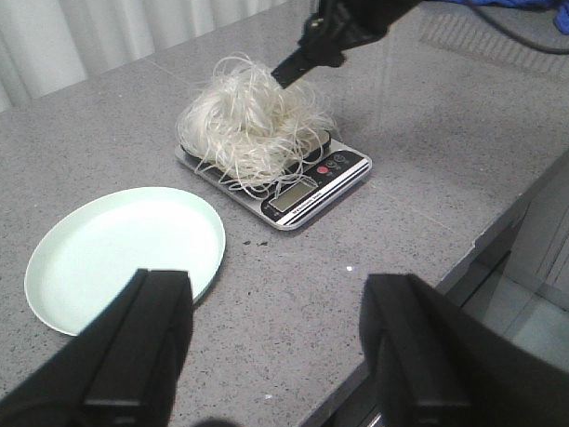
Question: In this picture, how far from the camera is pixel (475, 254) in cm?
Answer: Roughly 45.0 cm.

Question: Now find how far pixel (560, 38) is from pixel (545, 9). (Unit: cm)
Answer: Somewhere around 13.1 cm.

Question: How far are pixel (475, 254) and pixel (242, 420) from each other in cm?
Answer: Roughly 26.8 cm in a straight line.

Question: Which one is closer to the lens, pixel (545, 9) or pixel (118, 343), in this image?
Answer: The closer one is pixel (118, 343).

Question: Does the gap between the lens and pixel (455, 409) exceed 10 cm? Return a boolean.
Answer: false

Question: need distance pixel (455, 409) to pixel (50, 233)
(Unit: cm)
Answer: About 45.9 cm apart.

